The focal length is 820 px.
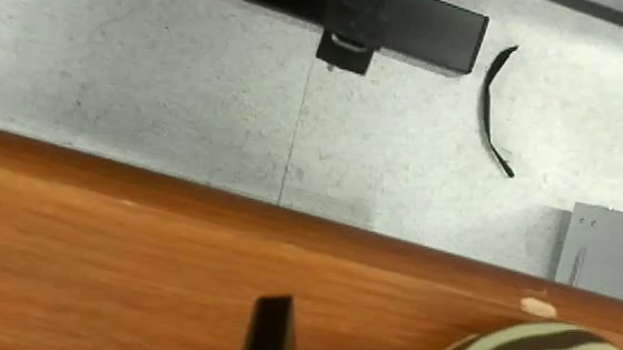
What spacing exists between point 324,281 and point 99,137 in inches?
32.58

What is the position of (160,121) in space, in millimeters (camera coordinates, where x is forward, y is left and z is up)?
(1013, 180, 63)

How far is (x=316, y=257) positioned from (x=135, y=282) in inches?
2.01

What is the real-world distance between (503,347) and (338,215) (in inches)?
31.54

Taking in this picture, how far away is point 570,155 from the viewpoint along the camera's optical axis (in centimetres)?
100.8

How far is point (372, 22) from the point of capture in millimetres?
971

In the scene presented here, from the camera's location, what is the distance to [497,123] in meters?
1.00

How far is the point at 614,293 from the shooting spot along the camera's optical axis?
0.77 metres

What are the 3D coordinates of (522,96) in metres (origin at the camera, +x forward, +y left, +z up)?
(1.003, -0.262, 0.097)

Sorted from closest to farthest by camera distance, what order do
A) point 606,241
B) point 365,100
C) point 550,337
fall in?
point 550,337 → point 606,241 → point 365,100

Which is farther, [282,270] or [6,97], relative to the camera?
[6,97]

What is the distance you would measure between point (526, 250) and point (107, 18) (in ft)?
1.92

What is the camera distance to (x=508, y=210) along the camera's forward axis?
101.3 cm

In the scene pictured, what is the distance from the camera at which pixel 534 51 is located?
1.00m

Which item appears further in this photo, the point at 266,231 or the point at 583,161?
the point at 583,161

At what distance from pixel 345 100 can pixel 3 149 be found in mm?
788

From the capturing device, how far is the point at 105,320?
0.761 feet

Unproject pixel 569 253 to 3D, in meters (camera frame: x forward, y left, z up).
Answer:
(0.944, -0.306, -0.094)

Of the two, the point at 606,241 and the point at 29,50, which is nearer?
the point at 606,241

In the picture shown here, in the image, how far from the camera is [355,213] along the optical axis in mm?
1016

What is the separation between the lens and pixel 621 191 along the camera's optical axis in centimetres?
101.0

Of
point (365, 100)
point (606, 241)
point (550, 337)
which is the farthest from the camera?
point (365, 100)

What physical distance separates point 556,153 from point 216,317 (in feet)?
2.78
